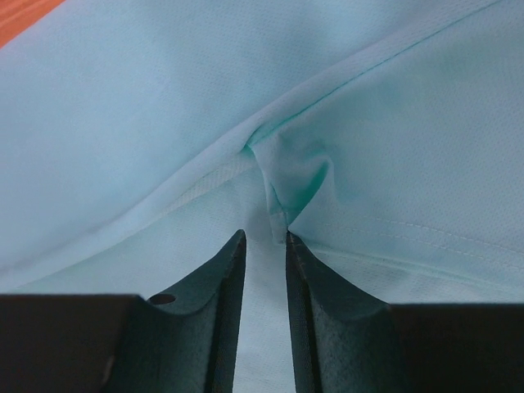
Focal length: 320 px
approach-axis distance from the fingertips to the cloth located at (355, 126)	0.025m.
